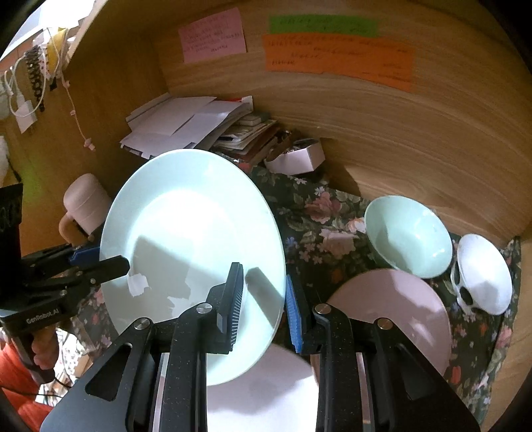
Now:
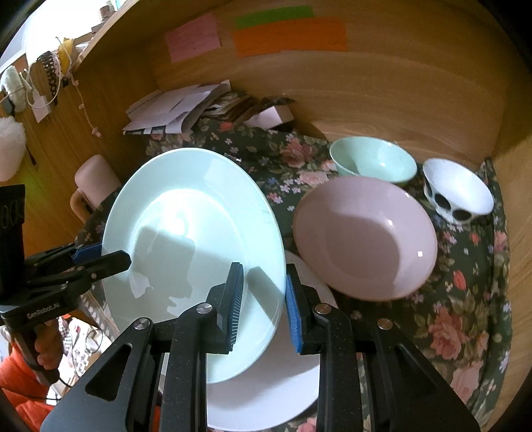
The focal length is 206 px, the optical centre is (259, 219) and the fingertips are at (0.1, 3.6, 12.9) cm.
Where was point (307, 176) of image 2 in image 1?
[332, 241]
